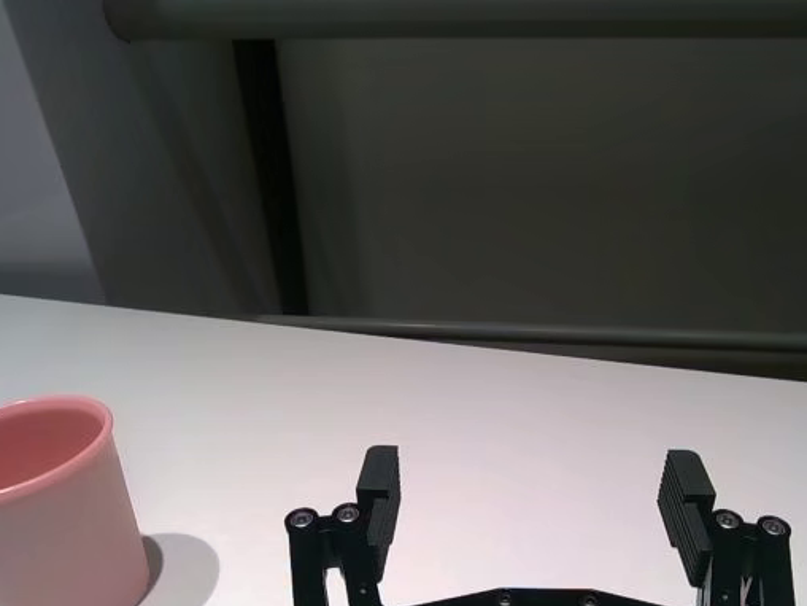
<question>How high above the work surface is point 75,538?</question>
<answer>0.053 m</answer>
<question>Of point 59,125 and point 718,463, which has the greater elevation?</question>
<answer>point 59,125</answer>
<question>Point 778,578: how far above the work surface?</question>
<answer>0.111 m</answer>
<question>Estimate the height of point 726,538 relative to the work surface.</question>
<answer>0.112 m</answer>
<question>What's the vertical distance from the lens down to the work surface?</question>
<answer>0.211 m</answer>
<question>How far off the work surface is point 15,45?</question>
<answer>0.199 m</answer>
